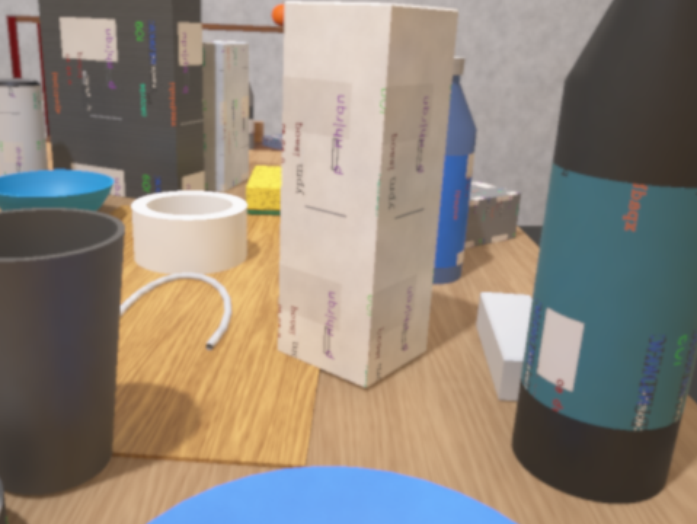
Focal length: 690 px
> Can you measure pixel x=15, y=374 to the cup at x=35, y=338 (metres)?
About 0.019 meters.
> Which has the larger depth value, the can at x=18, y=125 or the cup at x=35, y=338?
It's the can.
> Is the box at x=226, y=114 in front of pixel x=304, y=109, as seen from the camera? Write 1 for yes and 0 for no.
0
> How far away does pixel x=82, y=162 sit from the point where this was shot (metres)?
The camera is 0.827 meters from pixel x=82, y=162.
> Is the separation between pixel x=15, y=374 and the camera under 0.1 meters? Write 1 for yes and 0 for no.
0
